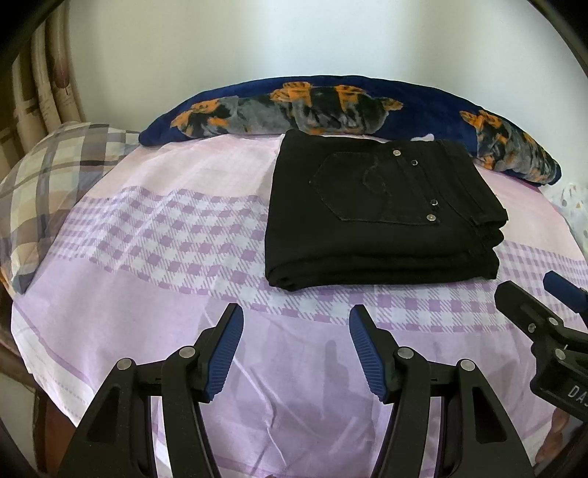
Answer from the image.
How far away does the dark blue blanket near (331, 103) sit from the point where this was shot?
Somewhere near 334 millimetres.
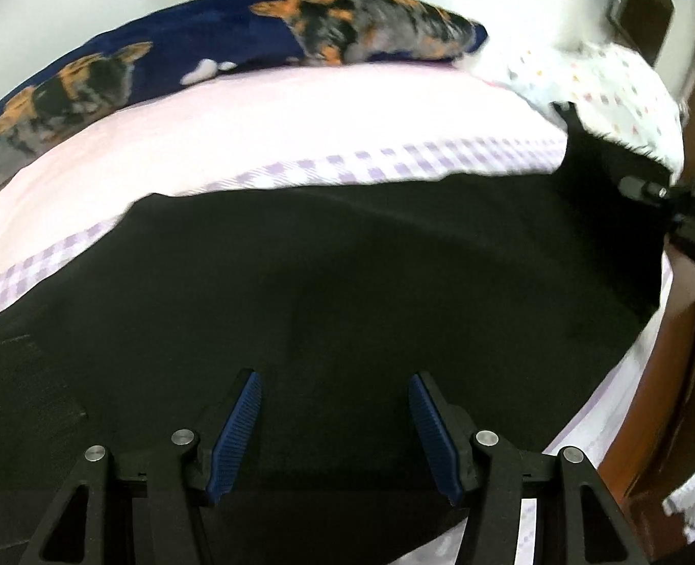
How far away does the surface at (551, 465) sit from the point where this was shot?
Somewhere near 62 millimetres.
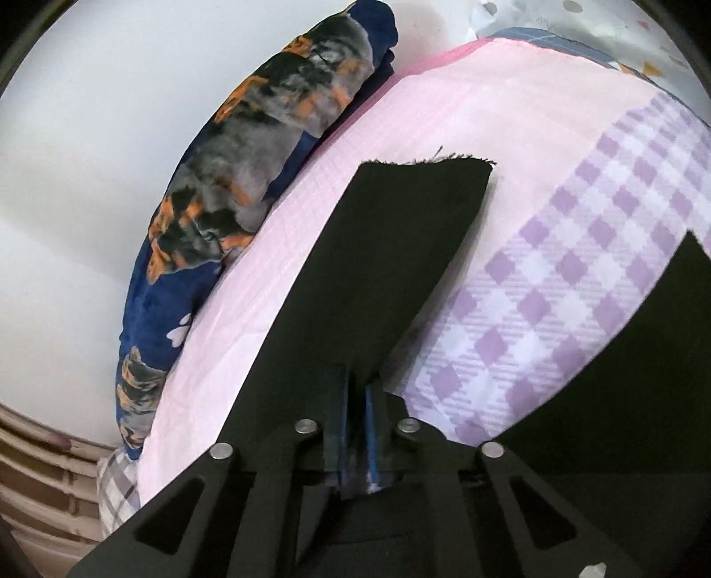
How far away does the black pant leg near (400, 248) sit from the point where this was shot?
Somewhere near 153 millimetres.
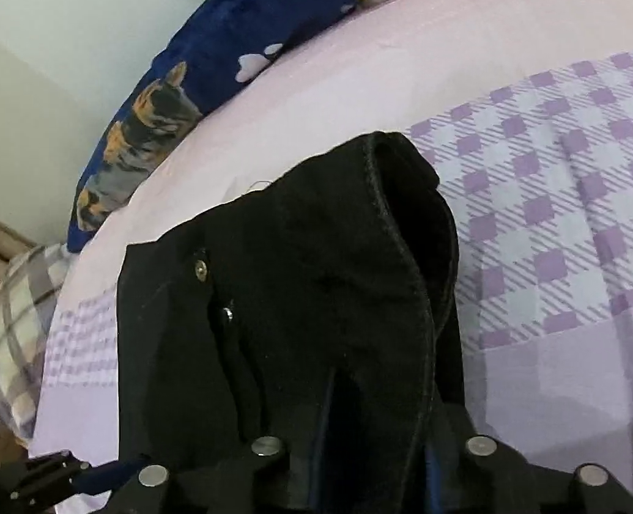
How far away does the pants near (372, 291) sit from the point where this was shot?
Somewhere near 109 millimetres.
